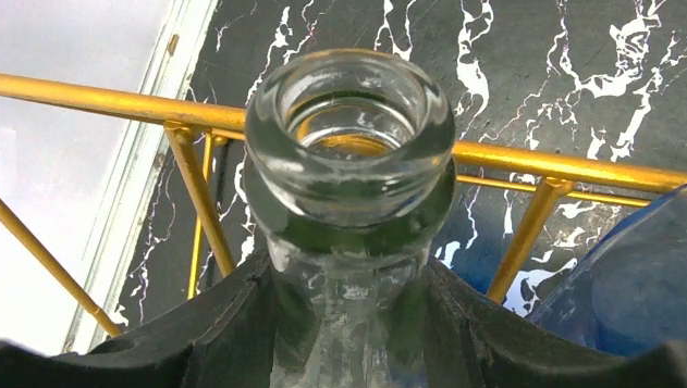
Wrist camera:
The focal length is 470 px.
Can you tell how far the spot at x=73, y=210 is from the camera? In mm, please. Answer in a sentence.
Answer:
That's 353 millimetres.
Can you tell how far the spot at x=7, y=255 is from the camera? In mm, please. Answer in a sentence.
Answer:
That's 313 millimetres.
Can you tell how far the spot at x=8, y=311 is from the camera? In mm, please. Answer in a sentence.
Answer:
That's 335 millimetres.
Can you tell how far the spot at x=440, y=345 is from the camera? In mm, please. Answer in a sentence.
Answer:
That's 103 millimetres.
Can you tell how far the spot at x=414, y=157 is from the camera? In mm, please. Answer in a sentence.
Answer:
That's 92 millimetres.
